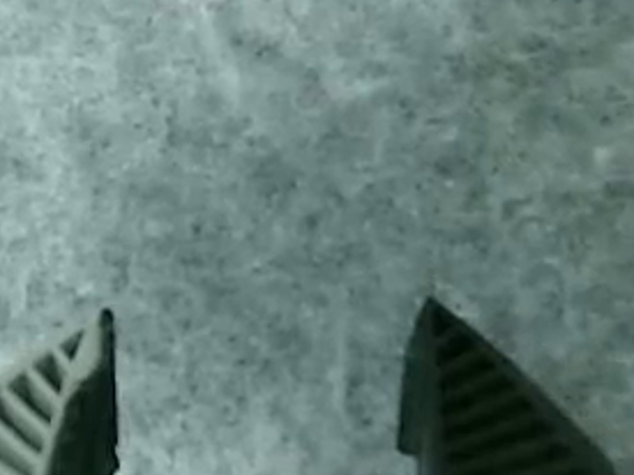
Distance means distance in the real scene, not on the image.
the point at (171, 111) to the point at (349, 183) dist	0.02 m
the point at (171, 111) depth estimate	0.13 m
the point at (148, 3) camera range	0.12 m
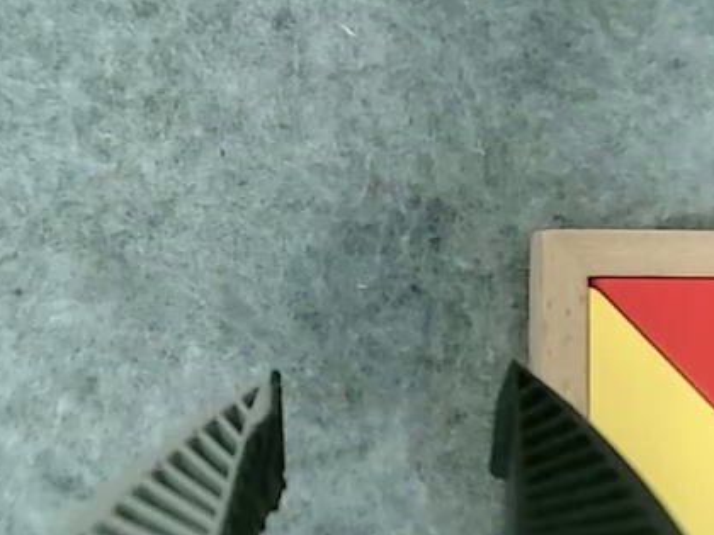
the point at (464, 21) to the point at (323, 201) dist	0.05 m
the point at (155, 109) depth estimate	0.17 m
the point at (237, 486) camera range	0.10 m
